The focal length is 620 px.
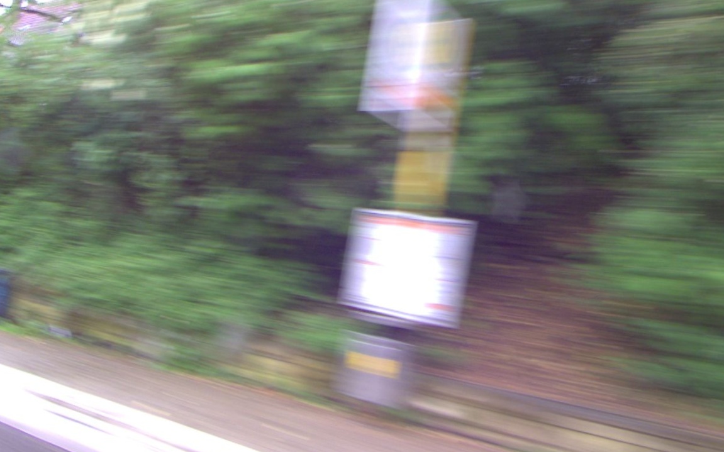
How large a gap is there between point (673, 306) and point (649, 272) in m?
0.33

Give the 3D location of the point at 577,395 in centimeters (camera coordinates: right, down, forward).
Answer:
(182, 138, 510)

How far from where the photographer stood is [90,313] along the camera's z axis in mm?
8291

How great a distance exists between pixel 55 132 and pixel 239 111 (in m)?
4.79

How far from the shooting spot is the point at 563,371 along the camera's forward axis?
18.0 ft

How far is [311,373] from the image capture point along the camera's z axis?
6.16 meters

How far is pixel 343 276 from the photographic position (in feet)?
24.6

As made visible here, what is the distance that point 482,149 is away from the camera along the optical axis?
6157 millimetres

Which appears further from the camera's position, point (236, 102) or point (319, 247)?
point (319, 247)

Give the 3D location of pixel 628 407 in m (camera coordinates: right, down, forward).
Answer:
(2.18, 1.43, 4.93)

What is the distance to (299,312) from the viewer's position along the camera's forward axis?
7109 millimetres

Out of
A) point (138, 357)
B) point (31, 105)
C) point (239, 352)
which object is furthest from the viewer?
point (31, 105)

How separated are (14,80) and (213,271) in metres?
3.92

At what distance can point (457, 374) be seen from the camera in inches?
218

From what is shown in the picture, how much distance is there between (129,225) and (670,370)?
24.2 feet

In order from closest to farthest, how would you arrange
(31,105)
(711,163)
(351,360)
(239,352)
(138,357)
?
1. (711,163)
2. (351,360)
3. (239,352)
4. (138,357)
5. (31,105)

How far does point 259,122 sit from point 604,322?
156 inches

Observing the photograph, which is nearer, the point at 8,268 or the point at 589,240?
the point at 589,240

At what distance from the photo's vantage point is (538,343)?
5938 millimetres

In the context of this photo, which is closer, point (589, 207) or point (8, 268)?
point (589, 207)

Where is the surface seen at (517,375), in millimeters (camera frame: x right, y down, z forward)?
(1394, 1290, 5441)

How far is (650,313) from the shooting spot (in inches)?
234

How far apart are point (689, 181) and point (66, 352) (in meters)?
6.76
